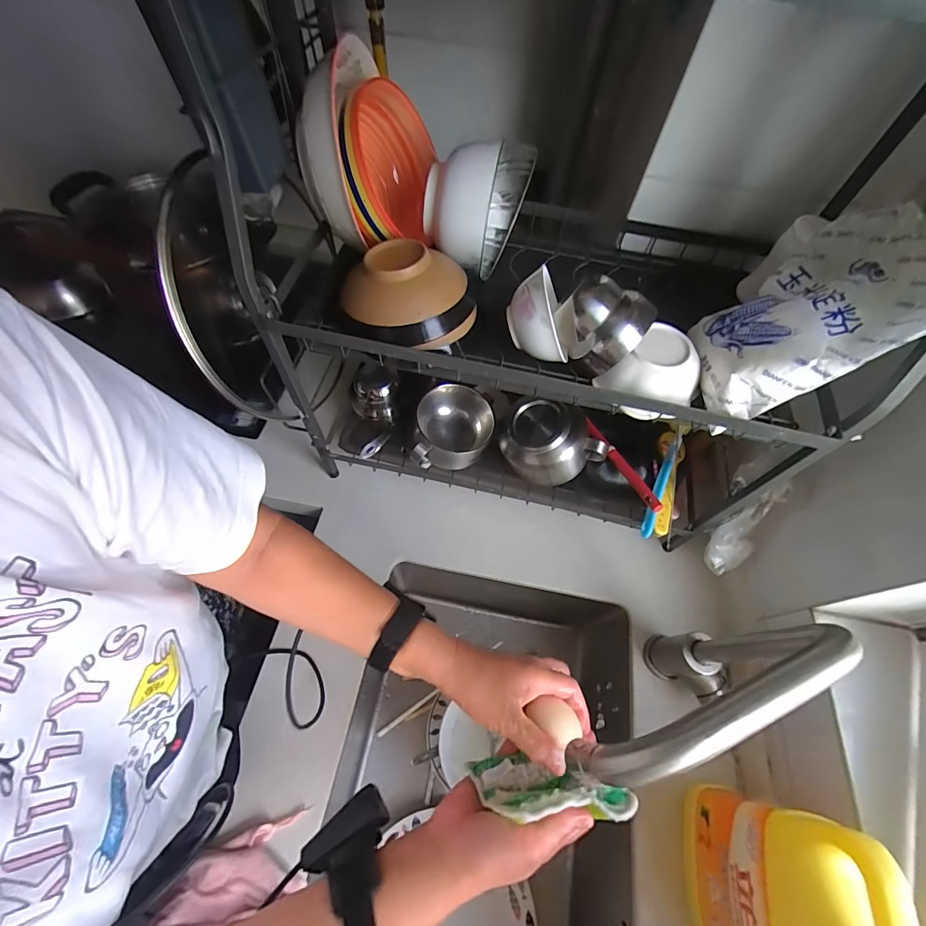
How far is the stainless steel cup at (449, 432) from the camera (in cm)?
58.6
